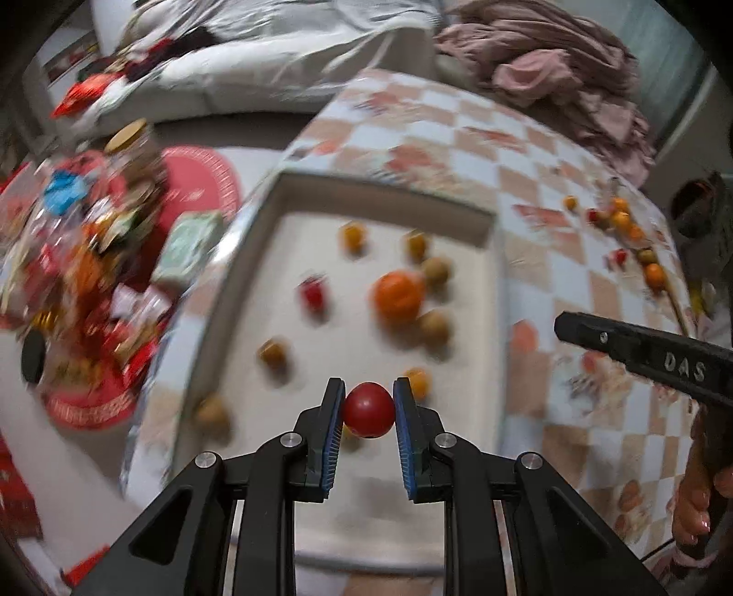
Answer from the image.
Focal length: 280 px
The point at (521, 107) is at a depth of 0.650 m.
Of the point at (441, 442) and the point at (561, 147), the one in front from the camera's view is the point at (441, 442).
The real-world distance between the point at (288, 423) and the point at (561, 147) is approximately 0.605 m.
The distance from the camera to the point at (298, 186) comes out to 0.242 m.
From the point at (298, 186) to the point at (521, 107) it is 0.898 m.
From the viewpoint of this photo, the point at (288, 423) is 0.179 m away.
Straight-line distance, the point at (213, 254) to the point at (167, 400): 0.137 m.
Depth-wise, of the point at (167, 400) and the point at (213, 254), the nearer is the point at (167, 400).
